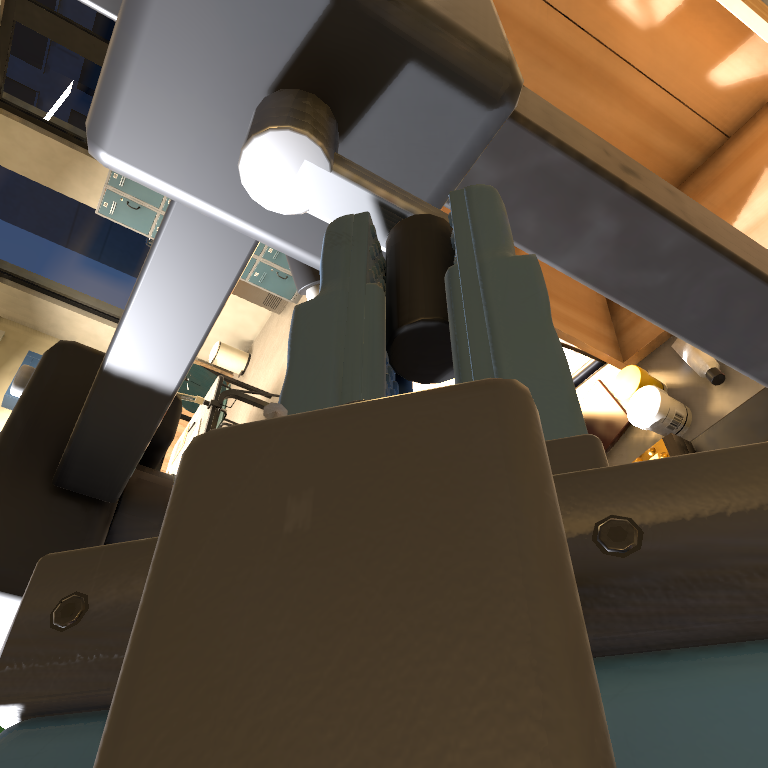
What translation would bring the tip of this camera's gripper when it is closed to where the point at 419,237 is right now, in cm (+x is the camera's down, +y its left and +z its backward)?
(-0.2, 0.1, 0.9)

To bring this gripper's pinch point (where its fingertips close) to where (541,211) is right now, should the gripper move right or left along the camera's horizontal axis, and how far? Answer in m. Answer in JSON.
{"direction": "right", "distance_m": 0.041}

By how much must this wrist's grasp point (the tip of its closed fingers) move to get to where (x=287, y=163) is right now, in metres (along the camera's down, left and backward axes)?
(-0.017, 0.029, 0.010)

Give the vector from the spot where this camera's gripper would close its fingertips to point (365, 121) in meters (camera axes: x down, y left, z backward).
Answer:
(-0.033, 0.013, -0.007)

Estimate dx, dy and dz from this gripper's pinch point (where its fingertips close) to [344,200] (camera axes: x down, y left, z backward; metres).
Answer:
(-0.011, 0.017, 0.004)

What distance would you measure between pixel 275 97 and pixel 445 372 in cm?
7.3

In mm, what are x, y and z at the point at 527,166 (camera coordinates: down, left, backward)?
(-65, -43, -204)

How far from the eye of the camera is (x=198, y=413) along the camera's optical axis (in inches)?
145.01

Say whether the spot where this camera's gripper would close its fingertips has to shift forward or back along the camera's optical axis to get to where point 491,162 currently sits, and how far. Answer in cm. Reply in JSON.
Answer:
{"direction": "forward", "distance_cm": 4.8}

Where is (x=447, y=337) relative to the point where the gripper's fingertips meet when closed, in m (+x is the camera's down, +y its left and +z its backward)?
(0.021, -0.003, 0.026)

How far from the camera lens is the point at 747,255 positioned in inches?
9.32

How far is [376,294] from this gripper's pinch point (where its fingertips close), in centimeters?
3.4

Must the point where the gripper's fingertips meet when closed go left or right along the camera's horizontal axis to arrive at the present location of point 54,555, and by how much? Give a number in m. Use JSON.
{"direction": "left", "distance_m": 0.050}

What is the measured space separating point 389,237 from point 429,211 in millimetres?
11

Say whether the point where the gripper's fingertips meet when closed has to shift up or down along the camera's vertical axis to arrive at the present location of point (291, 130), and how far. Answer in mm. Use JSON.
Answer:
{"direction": "up", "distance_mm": 23}

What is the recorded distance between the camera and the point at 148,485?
0.35 meters

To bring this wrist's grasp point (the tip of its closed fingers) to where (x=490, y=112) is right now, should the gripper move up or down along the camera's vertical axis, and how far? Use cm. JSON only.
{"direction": "up", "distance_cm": 3.4}

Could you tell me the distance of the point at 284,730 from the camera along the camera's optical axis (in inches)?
1.57

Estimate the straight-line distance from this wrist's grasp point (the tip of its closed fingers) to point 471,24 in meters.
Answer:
0.06
